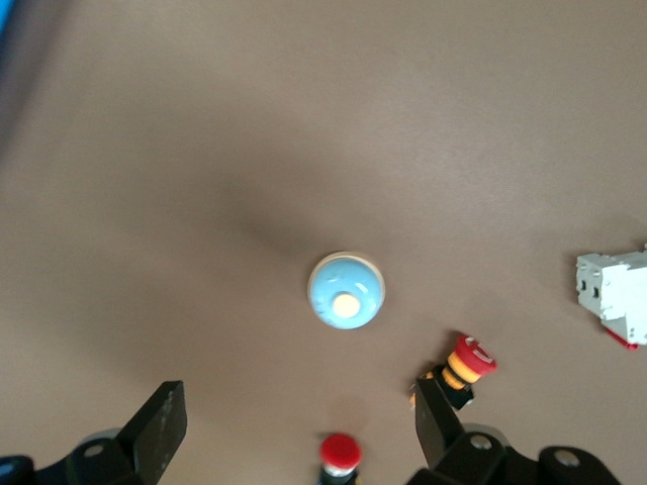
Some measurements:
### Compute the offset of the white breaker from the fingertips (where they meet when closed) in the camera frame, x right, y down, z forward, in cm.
22.7, -2.2, 12.6

